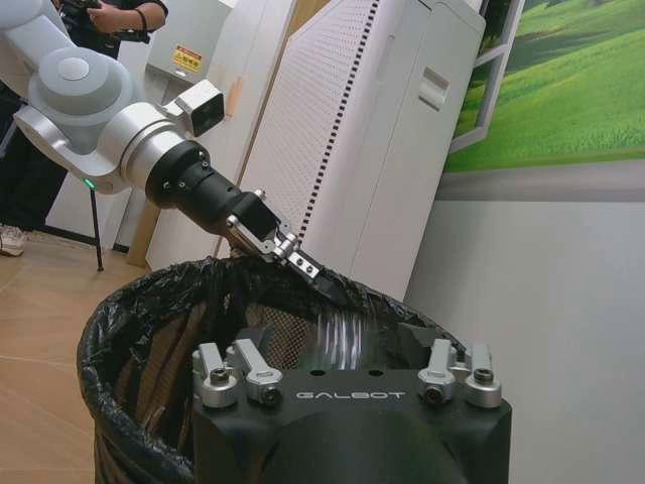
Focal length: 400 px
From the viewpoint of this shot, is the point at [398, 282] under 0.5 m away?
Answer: No.
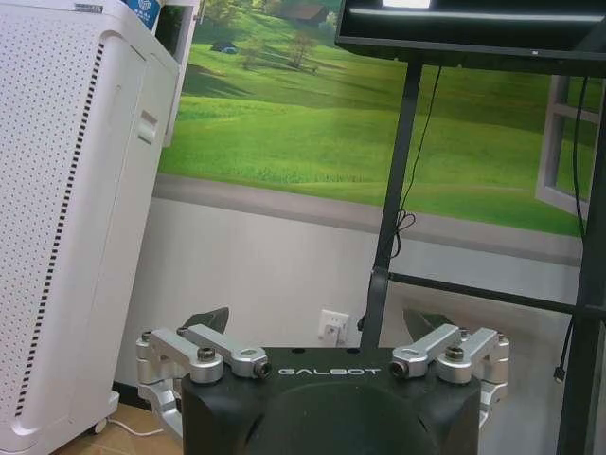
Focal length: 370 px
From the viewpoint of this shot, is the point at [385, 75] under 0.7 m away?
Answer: No.
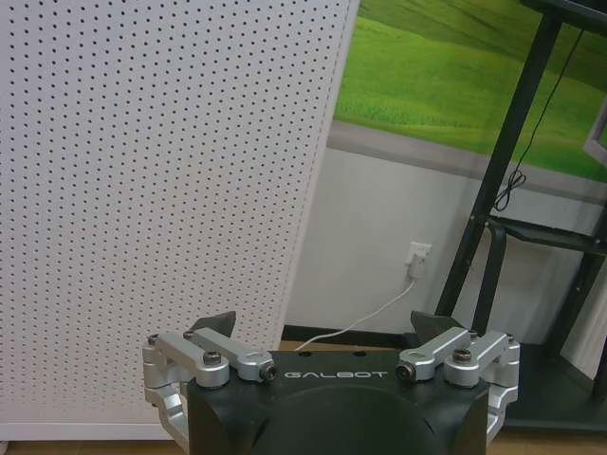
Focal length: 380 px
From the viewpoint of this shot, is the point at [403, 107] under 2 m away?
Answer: Yes.
